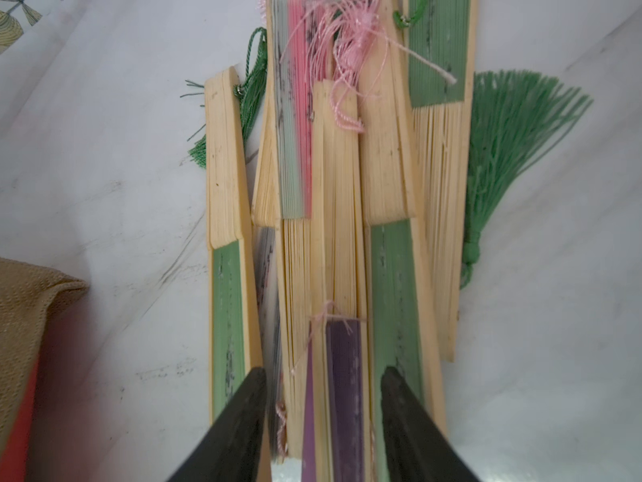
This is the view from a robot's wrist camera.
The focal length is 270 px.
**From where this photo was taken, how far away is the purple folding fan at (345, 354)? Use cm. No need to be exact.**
11

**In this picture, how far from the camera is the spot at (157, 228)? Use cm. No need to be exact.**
18

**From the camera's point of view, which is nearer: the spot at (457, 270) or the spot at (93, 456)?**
spot at (457, 270)

